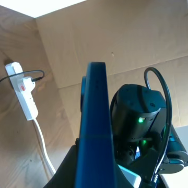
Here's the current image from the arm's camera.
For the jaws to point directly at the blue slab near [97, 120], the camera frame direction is up.
